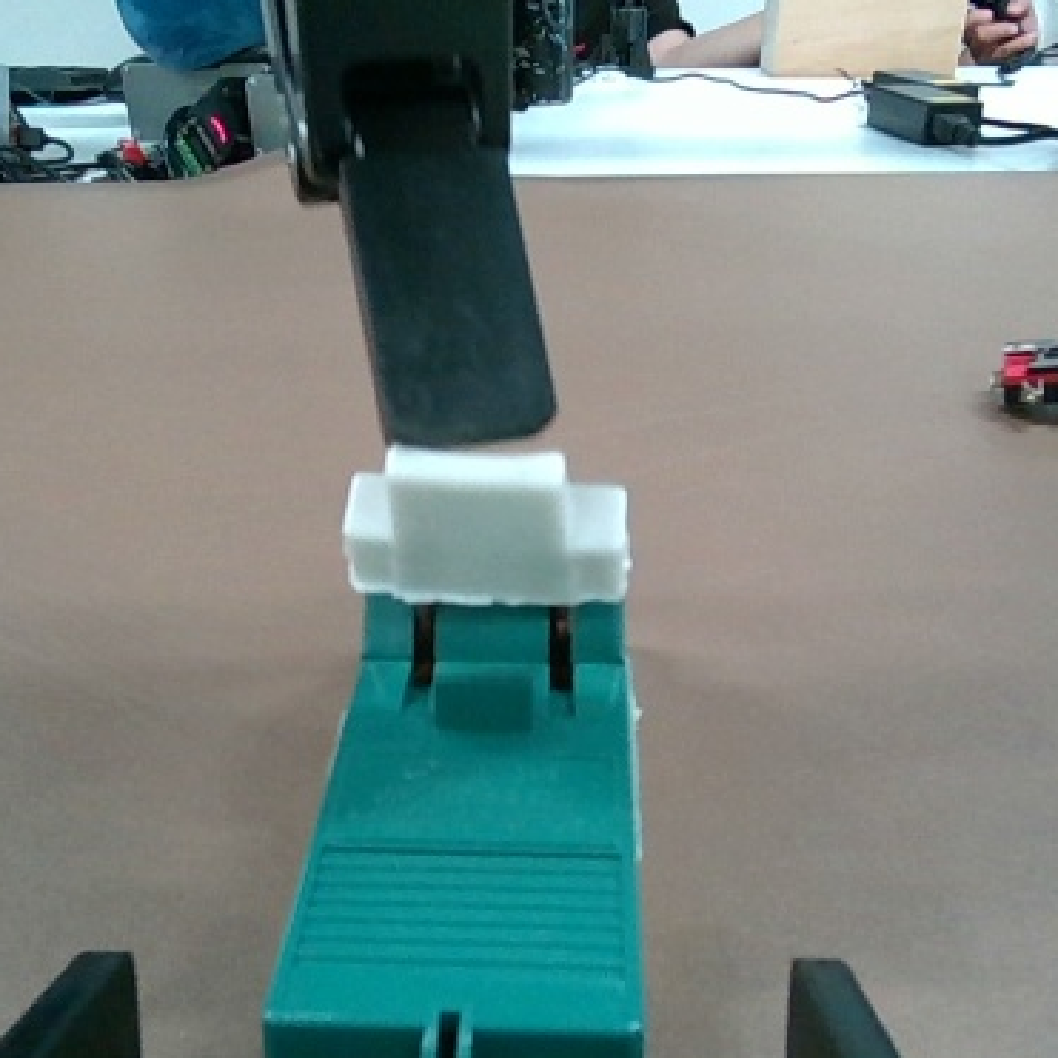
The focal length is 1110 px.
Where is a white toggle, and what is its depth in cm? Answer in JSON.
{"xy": [486, 534], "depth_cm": 15.6}
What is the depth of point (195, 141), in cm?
74.2
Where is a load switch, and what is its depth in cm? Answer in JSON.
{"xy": [460, 882], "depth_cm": 14.0}
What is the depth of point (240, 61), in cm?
80.6
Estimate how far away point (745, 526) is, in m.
0.285
